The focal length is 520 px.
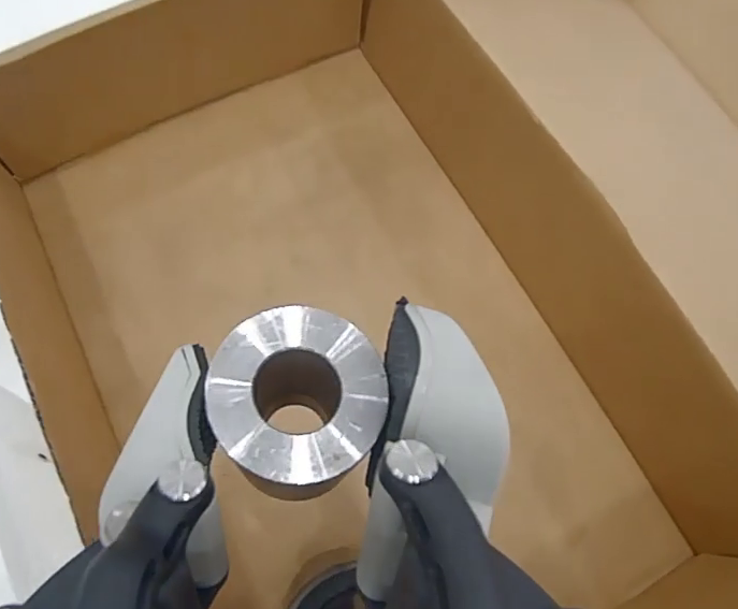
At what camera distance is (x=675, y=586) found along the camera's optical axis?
201mm

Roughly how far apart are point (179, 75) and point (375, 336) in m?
0.162

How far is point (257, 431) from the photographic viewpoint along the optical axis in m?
0.105

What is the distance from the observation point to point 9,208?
0.707ft

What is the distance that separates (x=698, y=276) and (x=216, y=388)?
181 mm

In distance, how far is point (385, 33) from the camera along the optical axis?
27.4cm

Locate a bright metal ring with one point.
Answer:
[332, 446]

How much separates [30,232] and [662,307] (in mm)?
269

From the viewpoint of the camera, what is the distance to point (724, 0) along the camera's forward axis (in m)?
0.347

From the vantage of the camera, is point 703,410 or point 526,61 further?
point 526,61

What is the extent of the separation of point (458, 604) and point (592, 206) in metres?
0.172

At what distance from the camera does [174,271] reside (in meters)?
0.242

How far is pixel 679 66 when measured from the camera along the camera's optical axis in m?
0.337

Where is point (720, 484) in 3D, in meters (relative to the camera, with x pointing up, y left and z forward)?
(-0.067, -0.130, 0.194)

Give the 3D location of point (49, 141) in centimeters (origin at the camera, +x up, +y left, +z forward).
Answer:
(8.2, 15.8, 24.1)

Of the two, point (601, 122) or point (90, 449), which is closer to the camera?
point (90, 449)

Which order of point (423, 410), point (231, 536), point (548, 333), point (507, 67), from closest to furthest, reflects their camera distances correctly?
1. point (423, 410)
2. point (231, 536)
3. point (507, 67)
4. point (548, 333)

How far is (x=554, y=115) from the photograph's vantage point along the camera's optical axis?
0.217 meters
